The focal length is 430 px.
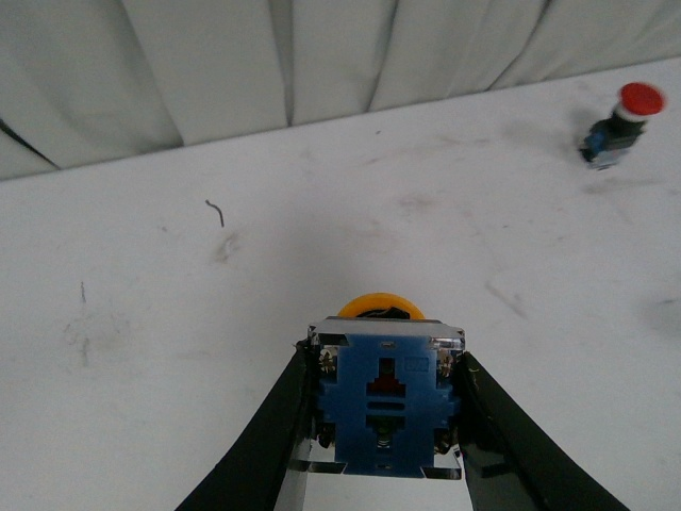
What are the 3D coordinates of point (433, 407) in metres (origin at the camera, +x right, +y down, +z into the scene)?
(0.019, 0.030, 0.086)

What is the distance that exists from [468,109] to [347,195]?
0.580ft

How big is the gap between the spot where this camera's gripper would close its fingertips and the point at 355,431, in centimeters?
2.1

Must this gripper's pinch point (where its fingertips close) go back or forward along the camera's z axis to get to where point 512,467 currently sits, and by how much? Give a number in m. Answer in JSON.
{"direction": "back", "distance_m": 0.034}

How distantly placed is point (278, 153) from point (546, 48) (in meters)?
0.289

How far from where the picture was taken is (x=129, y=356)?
324mm

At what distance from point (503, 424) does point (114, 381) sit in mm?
318

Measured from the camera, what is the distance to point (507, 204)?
0.399 meters

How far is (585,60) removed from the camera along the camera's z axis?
0.459 m

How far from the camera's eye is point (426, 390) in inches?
3.39

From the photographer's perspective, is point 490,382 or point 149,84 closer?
point 490,382

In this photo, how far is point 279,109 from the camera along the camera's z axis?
1.336ft

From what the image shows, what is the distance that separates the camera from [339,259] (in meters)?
0.368

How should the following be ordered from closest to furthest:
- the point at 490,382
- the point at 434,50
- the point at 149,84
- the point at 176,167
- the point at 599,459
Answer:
the point at 490,382
the point at 599,459
the point at 149,84
the point at 434,50
the point at 176,167

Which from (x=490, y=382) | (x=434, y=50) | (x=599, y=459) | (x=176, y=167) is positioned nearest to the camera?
(x=490, y=382)

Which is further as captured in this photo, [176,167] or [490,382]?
[176,167]

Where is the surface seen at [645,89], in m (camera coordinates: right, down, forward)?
(0.263, -0.148, 0.363)

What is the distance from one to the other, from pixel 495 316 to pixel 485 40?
0.250 meters

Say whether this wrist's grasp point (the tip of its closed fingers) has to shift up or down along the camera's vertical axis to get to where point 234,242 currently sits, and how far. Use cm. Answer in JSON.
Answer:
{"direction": "up", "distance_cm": 3.8}

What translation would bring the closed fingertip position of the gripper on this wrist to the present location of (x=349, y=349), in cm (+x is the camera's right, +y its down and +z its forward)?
(-0.7, -0.3, -1.5)

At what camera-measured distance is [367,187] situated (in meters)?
0.405

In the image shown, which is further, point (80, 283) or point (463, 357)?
point (80, 283)

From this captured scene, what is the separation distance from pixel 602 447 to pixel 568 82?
0.389m

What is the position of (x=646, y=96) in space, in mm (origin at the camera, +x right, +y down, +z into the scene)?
(262, -142, 360)

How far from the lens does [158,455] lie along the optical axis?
0.955 ft

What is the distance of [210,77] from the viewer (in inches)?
13.56

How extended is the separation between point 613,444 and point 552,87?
0.373 meters
